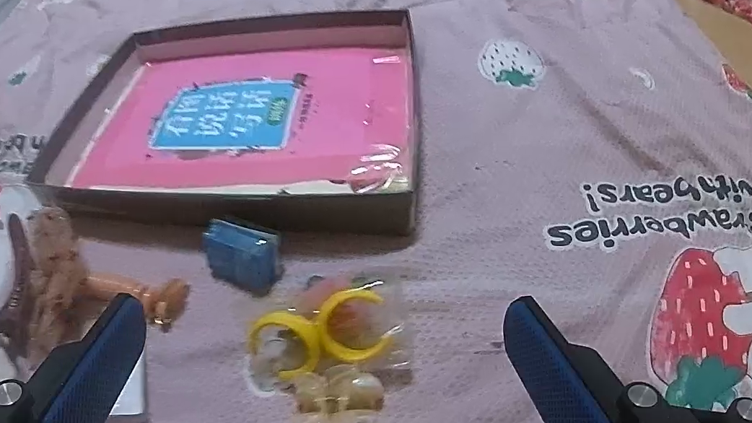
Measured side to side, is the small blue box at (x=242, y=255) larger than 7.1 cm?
No

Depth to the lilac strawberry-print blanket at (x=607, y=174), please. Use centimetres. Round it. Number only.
27

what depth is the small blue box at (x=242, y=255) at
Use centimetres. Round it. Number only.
25

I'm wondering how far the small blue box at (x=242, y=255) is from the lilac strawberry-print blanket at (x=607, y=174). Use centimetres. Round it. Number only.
26

